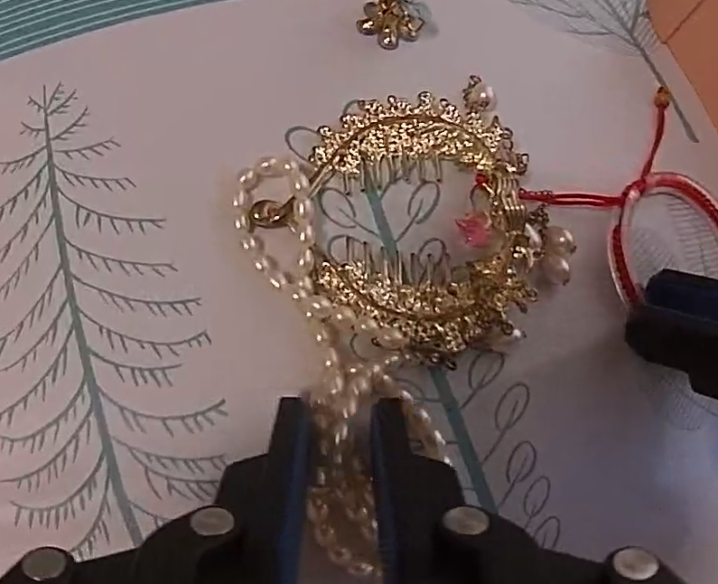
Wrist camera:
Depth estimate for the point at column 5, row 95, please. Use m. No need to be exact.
0.14
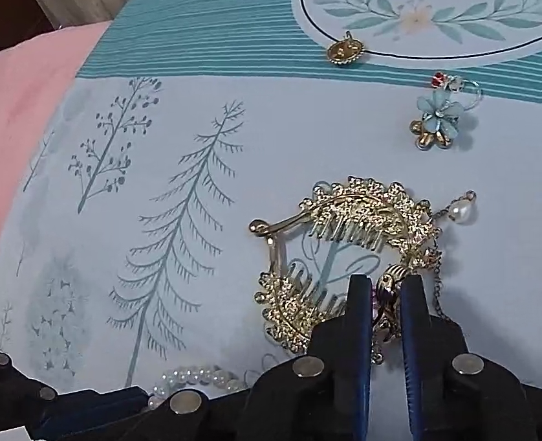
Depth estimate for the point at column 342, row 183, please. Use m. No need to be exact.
0.16
